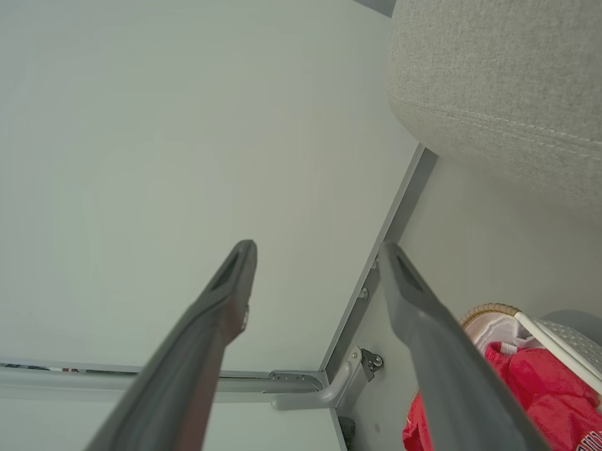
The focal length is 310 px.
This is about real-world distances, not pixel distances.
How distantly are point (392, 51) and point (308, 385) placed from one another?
905 millimetres

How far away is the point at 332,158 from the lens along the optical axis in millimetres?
669

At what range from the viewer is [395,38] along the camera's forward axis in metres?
0.319

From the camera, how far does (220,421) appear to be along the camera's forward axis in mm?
720

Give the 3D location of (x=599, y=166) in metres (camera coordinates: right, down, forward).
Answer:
(0.148, -0.030, 0.145)

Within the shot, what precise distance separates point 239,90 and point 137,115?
0.193m

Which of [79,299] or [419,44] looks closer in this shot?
[419,44]

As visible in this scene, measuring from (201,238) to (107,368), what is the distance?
1.510 ft

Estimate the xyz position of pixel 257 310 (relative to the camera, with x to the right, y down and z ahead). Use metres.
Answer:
(-0.115, 0.225, 0.813)

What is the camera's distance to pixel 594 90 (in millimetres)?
134

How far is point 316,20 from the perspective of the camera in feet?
1.800

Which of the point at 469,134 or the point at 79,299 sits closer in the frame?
the point at 469,134

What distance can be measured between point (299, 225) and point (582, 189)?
58.7 cm

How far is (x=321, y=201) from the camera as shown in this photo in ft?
2.323

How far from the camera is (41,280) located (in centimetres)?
65.3

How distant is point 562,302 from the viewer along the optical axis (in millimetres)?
419

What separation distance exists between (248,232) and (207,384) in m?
0.645

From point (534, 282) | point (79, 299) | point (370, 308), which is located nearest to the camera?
point (534, 282)

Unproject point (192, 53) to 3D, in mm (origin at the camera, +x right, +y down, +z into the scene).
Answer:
(-192, -304, 538)

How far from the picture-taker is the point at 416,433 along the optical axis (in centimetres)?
43.1

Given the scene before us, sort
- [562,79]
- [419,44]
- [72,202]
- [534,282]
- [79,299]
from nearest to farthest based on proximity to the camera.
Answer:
[562,79] → [419,44] → [534,282] → [72,202] → [79,299]

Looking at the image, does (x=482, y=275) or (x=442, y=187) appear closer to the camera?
(x=482, y=275)

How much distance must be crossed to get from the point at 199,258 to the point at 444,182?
1.938ft
